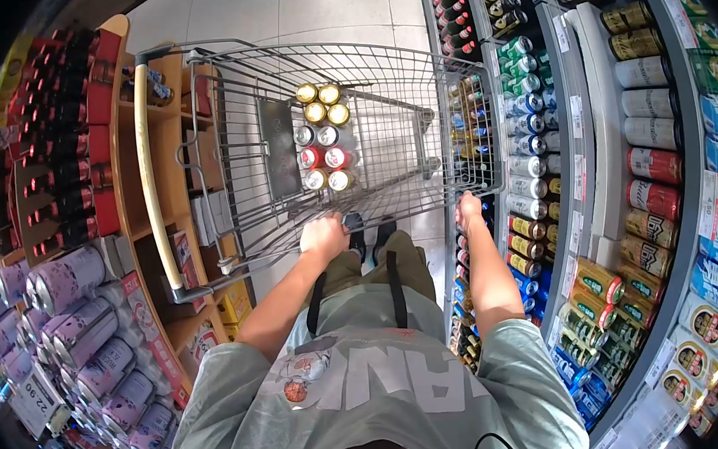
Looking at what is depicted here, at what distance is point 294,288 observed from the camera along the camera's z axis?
454mm

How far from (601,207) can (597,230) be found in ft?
0.20

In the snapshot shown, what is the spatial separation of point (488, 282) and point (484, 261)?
47 millimetres

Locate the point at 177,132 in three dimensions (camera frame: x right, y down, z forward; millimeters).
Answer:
(-707, -370, 818)

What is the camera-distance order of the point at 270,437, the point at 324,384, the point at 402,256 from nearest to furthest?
1. the point at 270,437
2. the point at 324,384
3. the point at 402,256

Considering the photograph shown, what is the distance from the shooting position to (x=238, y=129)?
1.24 m

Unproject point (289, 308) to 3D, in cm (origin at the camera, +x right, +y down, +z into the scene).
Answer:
(-12.0, 14.0, 42.7)

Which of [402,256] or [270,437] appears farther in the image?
[402,256]

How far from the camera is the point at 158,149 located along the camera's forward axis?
80.9 centimetres

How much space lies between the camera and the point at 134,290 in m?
0.54

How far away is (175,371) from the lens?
0.62 metres

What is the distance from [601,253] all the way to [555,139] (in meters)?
0.37

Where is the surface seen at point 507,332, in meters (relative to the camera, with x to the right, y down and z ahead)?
(0.204, 0.146, 0.304)

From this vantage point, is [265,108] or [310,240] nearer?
[310,240]

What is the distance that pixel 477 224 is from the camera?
53.0 centimetres

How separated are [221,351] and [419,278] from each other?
50.8cm

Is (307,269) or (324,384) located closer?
(324,384)

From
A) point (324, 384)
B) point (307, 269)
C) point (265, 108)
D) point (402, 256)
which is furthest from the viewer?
point (402, 256)

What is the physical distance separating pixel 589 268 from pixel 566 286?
3.47 inches

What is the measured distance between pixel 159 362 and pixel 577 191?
48.63 inches

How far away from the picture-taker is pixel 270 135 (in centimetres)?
61.6

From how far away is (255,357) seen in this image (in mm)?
321

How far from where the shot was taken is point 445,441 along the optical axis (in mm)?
163
